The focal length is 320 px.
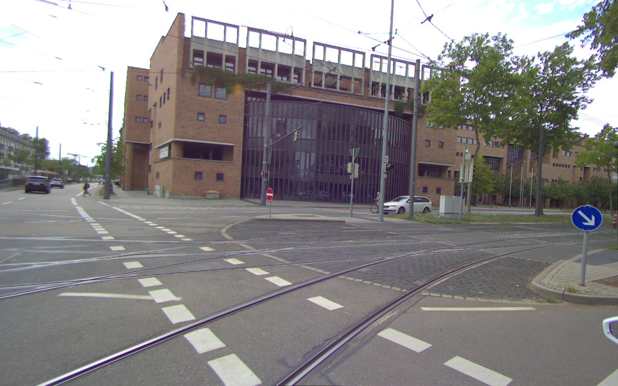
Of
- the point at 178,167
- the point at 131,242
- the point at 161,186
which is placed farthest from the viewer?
the point at 161,186

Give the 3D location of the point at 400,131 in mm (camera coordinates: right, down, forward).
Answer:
(12443, -8539, 44341)

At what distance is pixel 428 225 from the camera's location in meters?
16.2

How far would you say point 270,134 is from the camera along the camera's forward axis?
125 feet

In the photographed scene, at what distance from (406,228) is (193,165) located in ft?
96.0

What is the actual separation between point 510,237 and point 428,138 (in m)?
36.5

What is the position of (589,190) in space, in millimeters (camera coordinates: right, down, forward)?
(55860, -920, 63551)

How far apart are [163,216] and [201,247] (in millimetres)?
7700

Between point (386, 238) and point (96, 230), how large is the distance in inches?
364

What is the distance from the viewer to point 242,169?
39572 millimetres

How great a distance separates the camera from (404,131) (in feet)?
149

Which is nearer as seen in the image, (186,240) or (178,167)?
(186,240)

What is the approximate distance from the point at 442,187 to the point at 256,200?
94.1 feet

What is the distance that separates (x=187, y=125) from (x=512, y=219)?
108 ft

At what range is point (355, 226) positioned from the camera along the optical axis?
1409cm

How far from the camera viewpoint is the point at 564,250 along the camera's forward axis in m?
10.00

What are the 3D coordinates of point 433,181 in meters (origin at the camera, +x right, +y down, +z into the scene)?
(18.29, -1.98, 47.36)

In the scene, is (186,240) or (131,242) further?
(186,240)

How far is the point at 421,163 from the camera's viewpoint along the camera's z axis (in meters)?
49.5

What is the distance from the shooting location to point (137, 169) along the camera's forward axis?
61555mm

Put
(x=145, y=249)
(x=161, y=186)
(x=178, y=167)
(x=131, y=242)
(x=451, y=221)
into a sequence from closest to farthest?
(x=145, y=249)
(x=131, y=242)
(x=451, y=221)
(x=178, y=167)
(x=161, y=186)

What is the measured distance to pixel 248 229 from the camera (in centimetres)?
1186

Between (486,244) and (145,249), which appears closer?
(145,249)
